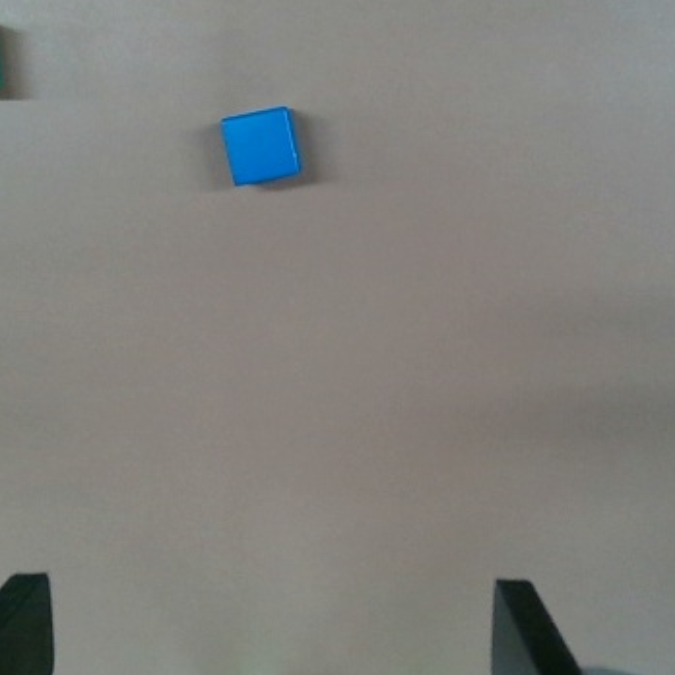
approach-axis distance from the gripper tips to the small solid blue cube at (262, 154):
406 mm
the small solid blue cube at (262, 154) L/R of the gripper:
left
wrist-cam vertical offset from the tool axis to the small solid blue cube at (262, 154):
up by 138 mm
